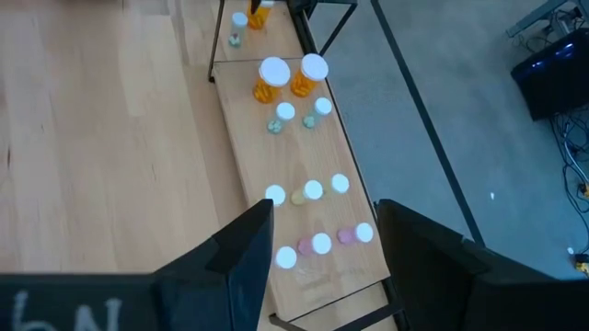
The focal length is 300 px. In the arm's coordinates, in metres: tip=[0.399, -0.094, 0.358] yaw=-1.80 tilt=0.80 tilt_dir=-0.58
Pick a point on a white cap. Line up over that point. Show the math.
White cap: pixel (274, 70)
Where the gripper would land: (215, 263)
Offset right in the picture ≈ 0.046 m
Offset up in the picture ≈ 0.260 m
Picture right, in the arm's axes = (cos(yaw), sin(yaw)) = (cos(-1.80), sin(-1.80)) = (-0.227, -0.974)
Picture up, in the arm's axes = (-sin(yaw), cos(yaw)) = (0.974, -0.227)
Move = offset right × picture right + offset up × picture up = 0.046 × (-0.227, -0.974) + 0.260 × (0.974, -0.227) = (0.243, -0.104) m
Target = tip + move = (0.399, -0.094) + (0.243, -0.104) = (0.642, -0.198) m
Distance to move = √(0.243² + (-0.104)²) = 0.264 m
Lined up already (within 0.02 m)? 0.264 ≥ 0.02, so no
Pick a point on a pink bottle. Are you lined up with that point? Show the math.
Pink bottle: pixel (359, 233)
Where the gripper would land: (215, 263)
Offset right in the picture ≈ 0.177 m
Offset up in the picture ≈ 0.036 m
Picture right, in the arm's axes = (cos(yaw), sin(yaw)) = (cos(-1.80), sin(-1.80)) = (-0.227, -0.974)
Picture up, in the arm's axes = (-sin(yaw), cos(yaw)) = (0.974, -0.227)
Move = offset right × picture right + offset up × picture up = 0.177 × (-0.227, -0.974) + 0.036 × (0.974, -0.227) = (-0.005, -0.181) m
Target = tip + move = (0.399, -0.094) + (-0.005, -0.181) = (0.394, -0.275) m
Distance to move = √((-0.005)² + (-0.181)²) = 0.181 m
Lined up (within 0.02 m)? 0.181 ≥ 0.02, so no
